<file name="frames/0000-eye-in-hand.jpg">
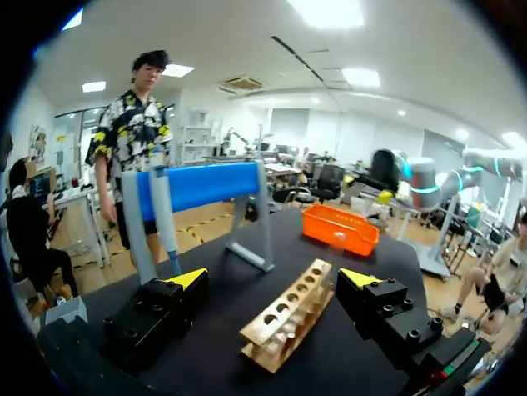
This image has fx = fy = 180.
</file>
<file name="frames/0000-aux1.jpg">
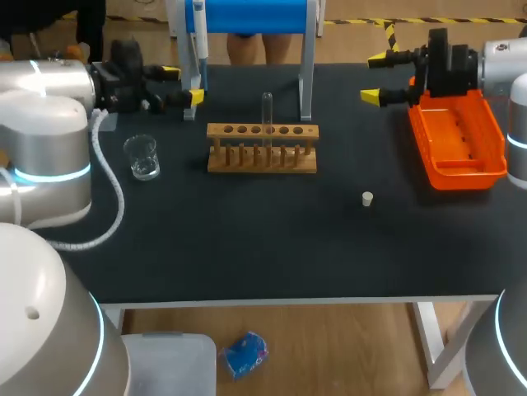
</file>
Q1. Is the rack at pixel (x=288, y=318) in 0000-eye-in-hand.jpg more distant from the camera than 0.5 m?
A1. no

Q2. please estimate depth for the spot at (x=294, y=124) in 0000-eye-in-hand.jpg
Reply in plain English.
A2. The spot at (x=294, y=124) in 0000-eye-in-hand.jpg has a depth from the camera of 5.76 m.

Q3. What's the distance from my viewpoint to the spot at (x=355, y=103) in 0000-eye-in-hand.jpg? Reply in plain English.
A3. The spot at (x=355, y=103) in 0000-eye-in-hand.jpg is at a depth of 3.53 m.

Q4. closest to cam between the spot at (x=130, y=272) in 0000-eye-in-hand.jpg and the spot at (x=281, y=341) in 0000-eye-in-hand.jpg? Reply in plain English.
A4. Of the spot at (x=130, y=272) in 0000-eye-in-hand.jpg and the spot at (x=281, y=341) in 0000-eye-in-hand.jpg, nearest the camera position is the spot at (x=281, y=341) in 0000-eye-in-hand.jpg.

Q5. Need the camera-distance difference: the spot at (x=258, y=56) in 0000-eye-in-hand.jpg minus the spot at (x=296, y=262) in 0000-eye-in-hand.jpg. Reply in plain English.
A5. Seen from the camera, the spot at (x=258, y=56) in 0000-eye-in-hand.jpg lies further off than the spot at (x=296, y=262) in 0000-eye-in-hand.jpg by about 1.76 m.

